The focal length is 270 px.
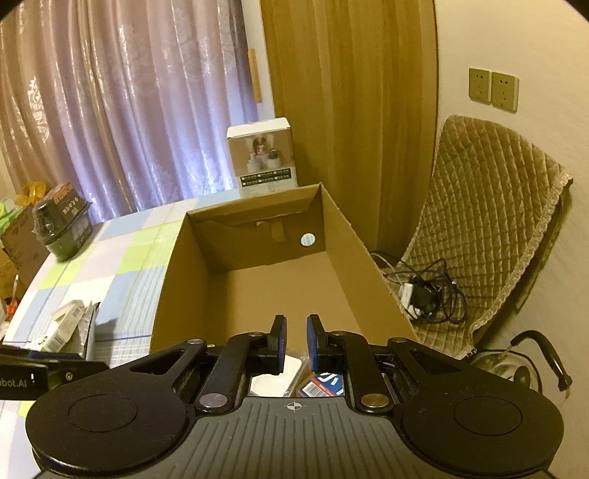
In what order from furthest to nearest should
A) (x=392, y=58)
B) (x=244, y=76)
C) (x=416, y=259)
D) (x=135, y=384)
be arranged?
(x=244, y=76), (x=416, y=259), (x=392, y=58), (x=135, y=384)

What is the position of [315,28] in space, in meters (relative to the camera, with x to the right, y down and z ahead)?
(0.054, -0.555, 0.506)

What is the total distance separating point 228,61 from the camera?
44.74 inches

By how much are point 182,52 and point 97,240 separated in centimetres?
110.1

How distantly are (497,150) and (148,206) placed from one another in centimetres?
172.0

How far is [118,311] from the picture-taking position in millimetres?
419

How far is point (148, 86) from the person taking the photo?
1132 millimetres

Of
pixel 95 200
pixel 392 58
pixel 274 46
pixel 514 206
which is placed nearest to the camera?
pixel 514 206

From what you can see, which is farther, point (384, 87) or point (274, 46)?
point (384, 87)

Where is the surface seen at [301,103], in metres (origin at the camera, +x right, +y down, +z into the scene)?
(0.021, -0.385, 0.627)

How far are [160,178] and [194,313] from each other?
1.389 m

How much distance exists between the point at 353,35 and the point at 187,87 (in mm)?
1029

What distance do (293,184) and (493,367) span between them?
0.579 metres

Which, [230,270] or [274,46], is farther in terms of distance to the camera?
[274,46]

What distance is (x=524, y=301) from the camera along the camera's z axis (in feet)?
1.630

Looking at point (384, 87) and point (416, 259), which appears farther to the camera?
point (416, 259)

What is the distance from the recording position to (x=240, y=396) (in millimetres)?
60

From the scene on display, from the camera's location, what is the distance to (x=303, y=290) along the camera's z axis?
1.366ft

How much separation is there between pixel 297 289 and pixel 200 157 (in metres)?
1.320

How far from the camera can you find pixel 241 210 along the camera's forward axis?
0.402m

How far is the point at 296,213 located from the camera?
0.422 m

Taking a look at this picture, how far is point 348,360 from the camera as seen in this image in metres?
0.076

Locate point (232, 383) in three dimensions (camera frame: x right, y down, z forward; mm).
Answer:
(-15, 32, 63)
